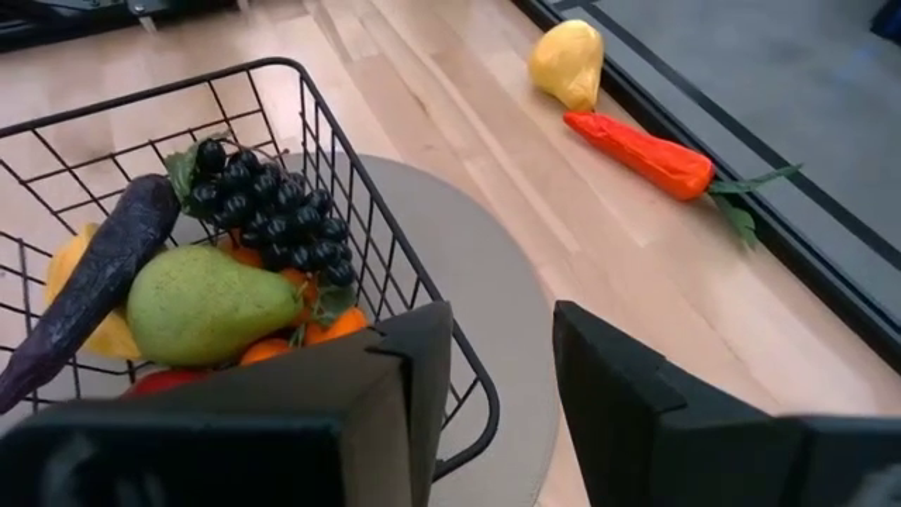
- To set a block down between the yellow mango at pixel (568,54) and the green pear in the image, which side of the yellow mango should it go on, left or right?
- Left.
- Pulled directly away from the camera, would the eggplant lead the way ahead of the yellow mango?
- No.
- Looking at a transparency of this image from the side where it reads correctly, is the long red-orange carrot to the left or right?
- Right.
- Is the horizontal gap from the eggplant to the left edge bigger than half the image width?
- No.
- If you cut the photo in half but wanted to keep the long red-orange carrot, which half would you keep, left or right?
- Right.
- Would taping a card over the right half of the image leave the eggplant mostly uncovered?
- Yes.
